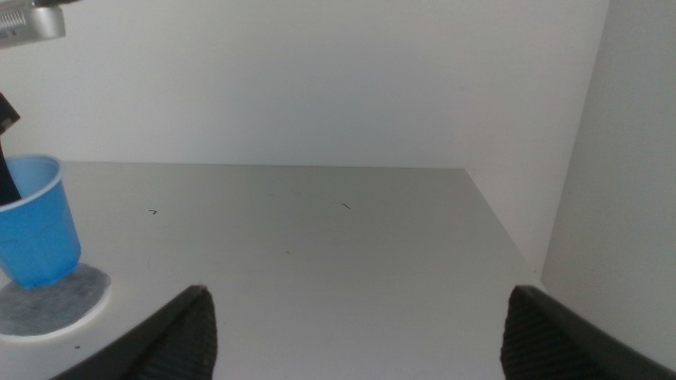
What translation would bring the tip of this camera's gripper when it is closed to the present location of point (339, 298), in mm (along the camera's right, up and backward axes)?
(-6, -61, -287)

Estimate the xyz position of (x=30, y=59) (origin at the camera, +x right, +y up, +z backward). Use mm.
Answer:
(-389, 163, -605)

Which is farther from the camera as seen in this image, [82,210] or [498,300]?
[82,210]

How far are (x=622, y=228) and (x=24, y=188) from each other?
0.60m

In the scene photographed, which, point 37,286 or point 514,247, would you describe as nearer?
point 37,286

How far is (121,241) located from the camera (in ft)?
1.55

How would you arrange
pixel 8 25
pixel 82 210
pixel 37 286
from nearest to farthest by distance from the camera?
1. pixel 8 25
2. pixel 37 286
3. pixel 82 210

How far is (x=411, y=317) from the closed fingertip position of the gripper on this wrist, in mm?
283

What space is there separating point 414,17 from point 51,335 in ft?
1.64

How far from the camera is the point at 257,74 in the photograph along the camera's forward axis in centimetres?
61.8

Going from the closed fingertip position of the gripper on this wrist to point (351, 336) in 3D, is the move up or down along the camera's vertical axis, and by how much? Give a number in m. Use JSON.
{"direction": "down", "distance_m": 0.081}

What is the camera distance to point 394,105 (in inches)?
25.15

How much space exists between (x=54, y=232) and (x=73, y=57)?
33.7 cm

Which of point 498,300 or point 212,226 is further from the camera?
point 212,226

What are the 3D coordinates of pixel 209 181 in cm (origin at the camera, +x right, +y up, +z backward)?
(-16.2, 1.0, -60.3)

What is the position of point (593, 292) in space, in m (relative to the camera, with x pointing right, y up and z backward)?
(0.325, -0.133, -0.613)

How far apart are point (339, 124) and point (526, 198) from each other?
30.1 cm

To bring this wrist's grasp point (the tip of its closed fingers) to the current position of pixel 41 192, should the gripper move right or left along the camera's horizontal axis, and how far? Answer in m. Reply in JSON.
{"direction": "left", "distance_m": 0.214}

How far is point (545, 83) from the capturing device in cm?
62.9

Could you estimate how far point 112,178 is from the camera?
1.968ft

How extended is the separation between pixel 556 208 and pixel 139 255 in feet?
1.89

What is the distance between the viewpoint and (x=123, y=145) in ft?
2.16

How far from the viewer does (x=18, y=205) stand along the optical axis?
0.33 m

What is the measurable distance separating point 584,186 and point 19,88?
0.75m

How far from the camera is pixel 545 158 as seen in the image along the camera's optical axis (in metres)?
0.68

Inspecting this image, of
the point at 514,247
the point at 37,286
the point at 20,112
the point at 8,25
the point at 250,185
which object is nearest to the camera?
the point at 8,25

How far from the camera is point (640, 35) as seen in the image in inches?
20.83
